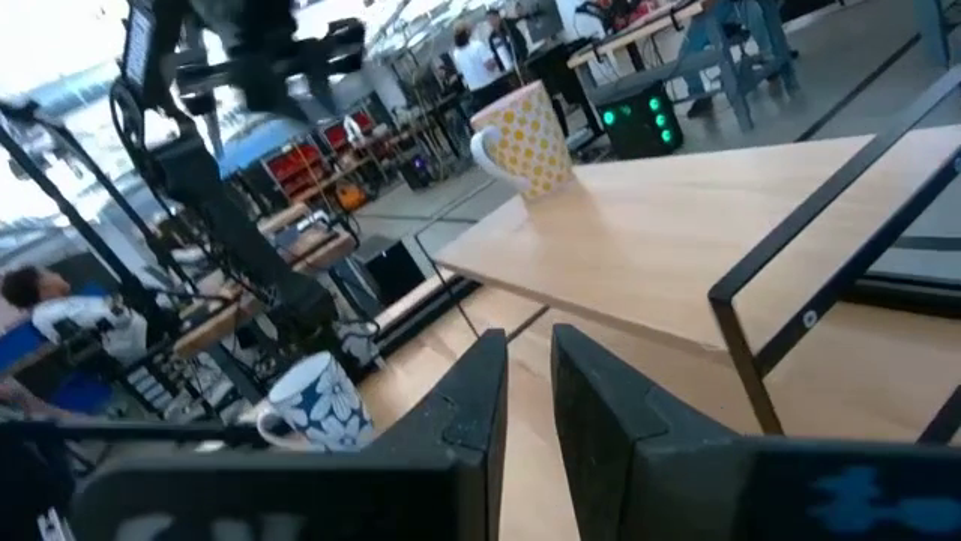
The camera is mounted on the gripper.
How far above or below the gripper's pointing line is the handle at (488, 134) in the wrist camera image? Answer in a sentence.
=> I'd say 1.1 centimeters up.
